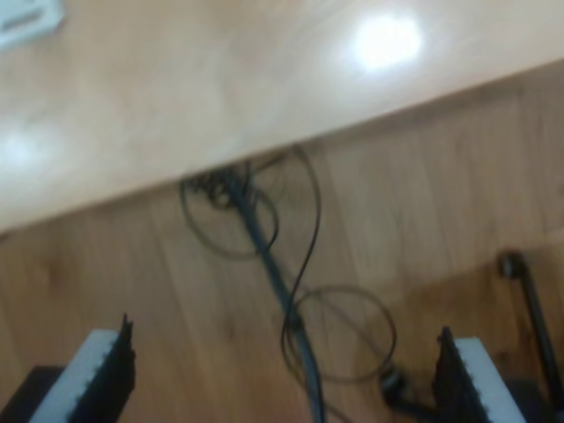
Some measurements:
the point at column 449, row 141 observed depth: 34.3 in
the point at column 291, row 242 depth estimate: 36.3 in
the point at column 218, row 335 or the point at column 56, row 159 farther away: the point at column 218, row 335
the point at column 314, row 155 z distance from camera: 35.0 in
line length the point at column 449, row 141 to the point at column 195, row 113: 24.2 in
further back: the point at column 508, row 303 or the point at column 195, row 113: the point at column 508, row 303
